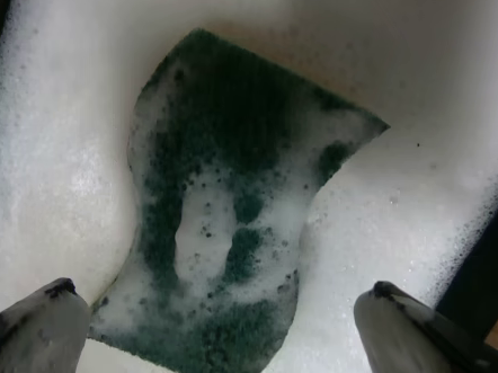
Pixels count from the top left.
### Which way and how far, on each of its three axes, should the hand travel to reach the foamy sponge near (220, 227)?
Right by 0 millimeters, up by 6 millimeters, forward by 25 millimeters.

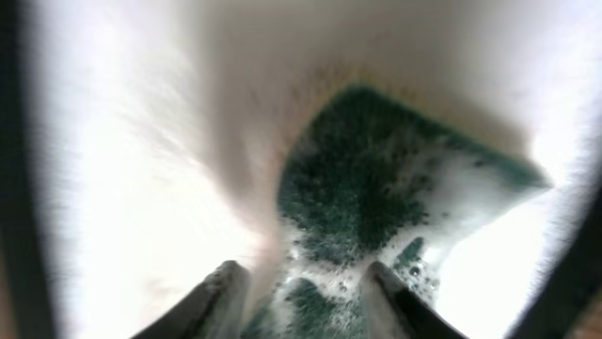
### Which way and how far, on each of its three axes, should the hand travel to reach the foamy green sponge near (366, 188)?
Right by 20 millimeters, up by 26 millimeters, forward by 11 millimeters.

